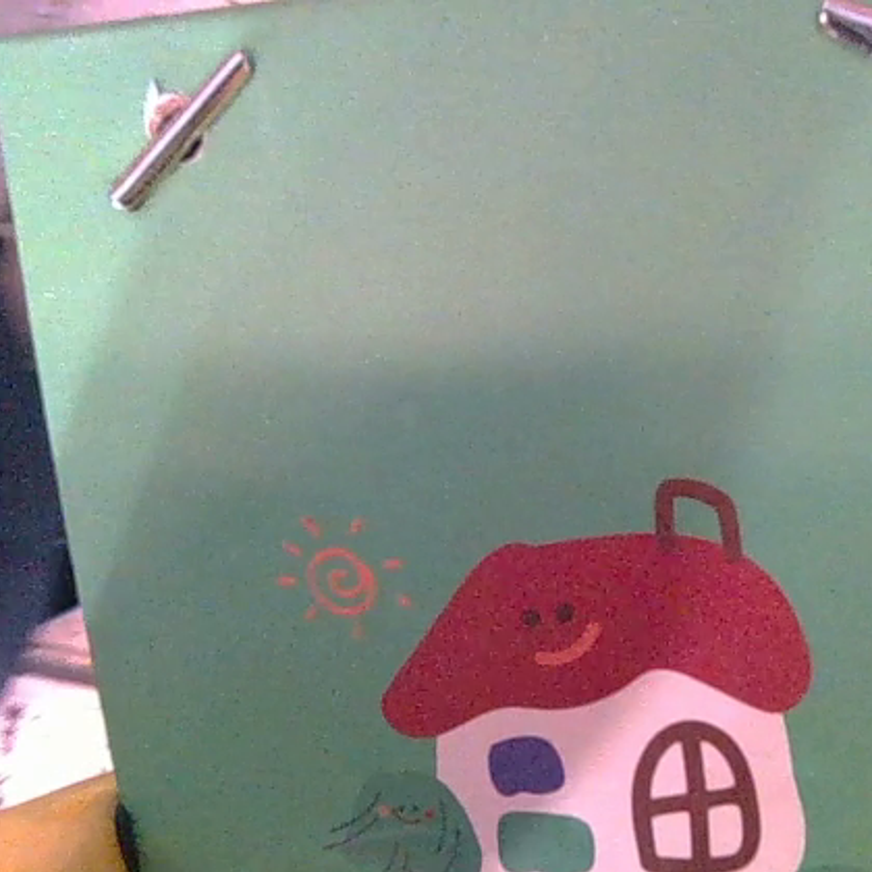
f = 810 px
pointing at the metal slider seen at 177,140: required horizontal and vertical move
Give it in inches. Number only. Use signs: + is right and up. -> [-1.1, 2.8]
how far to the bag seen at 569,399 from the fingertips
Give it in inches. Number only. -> 2.1
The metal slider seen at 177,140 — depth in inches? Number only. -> 2.3
